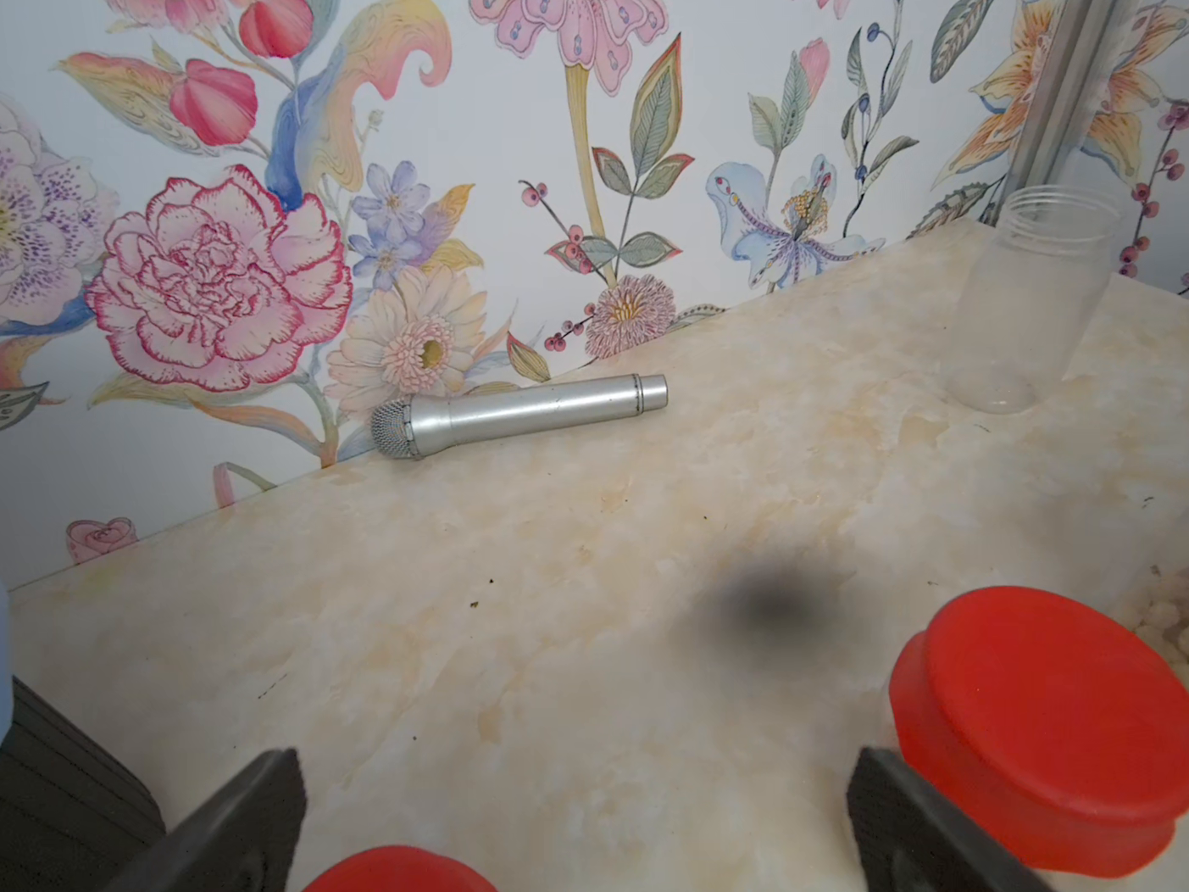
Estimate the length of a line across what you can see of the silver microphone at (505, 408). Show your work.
True size ~ 22.7 cm
Endpoints: (372, 435), (663, 377)
Apparent size = sqrt((663 - 372)**2 + (435 - 377)**2) = 297 px
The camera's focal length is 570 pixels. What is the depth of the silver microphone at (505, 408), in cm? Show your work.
Depth = focal length * true size / apparent size = 570 * 22.7 / 297 = 43.6 cm
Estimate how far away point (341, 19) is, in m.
0.32
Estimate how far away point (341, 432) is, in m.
0.46
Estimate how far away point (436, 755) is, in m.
0.30
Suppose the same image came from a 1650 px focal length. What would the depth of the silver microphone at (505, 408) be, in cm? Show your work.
Depth = focal length * true size / apparent size = 1650 * 22.7 / 297 = 126.1 cm
